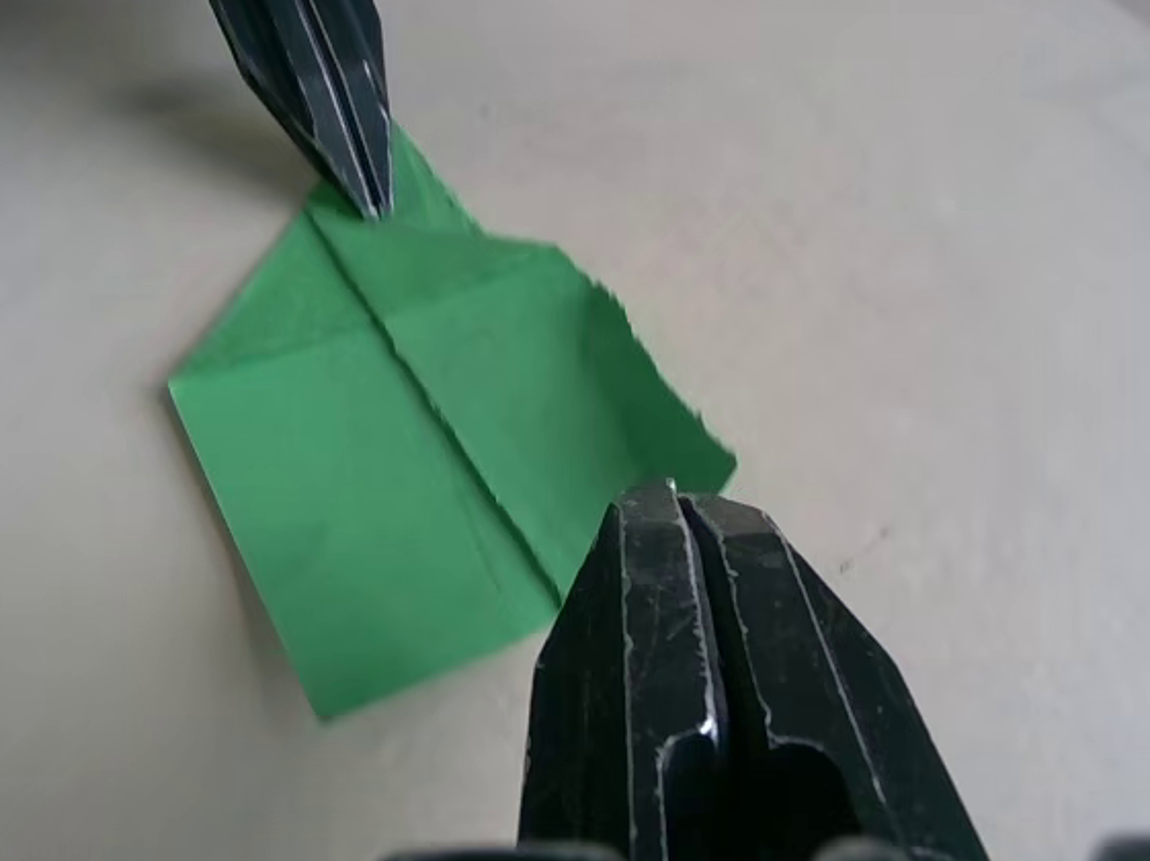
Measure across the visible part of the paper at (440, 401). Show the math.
True size ≈ 8.6 cm
Edges: (243, 559), (591, 281)
Apparent size = sqrt((591 - 243)^2 + (559 - 281)^2) = 445 px
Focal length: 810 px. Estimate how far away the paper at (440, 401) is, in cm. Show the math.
Depth = focal length * true size / apparent size = 810 * 8.6 / 445 = 15.7 cm
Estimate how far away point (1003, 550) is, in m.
0.151
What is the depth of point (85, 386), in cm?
14.8
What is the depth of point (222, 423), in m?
0.144
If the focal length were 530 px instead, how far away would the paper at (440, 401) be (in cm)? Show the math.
Depth = focal length * true size / apparent size = 530 * 8.6 / 445 = 10.2 cm
